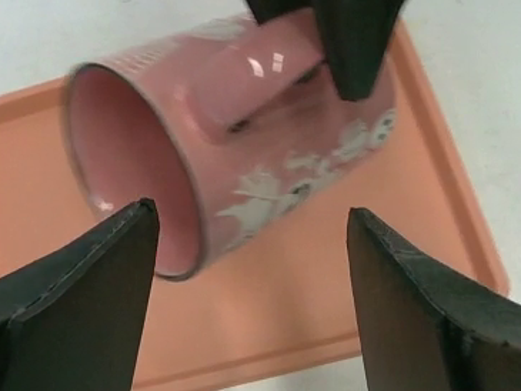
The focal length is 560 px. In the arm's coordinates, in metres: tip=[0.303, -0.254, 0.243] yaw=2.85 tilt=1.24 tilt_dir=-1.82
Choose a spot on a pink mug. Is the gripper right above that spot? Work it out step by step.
Pink mug: pixel (241, 134)
Where the gripper would land: (301, 304)
Error right in the image: about -0.005 m
Error up in the image: about 0.032 m
Image right, in the arm's axes = (cos(yaw), sin(yaw)) = (cos(2.85), sin(2.85)) = (-0.958, 0.287)
Image up, in the arm's axes = (-sin(yaw), cos(yaw)) = (-0.287, -0.958)
Move = error right * image right + error up * image up = -0.005 * (-0.958, 0.287) + 0.032 * (-0.287, -0.958) = (-0.004, -0.032) m
New position = tip + move = (0.303, -0.254) + (-0.004, -0.032) = (0.299, -0.286) m
Distance to move = sqrt((-0.004)^2 + (-0.032)^2) = 0.032 m
Lined up (within 0.02 m)? 0.032 >= 0.02, so no
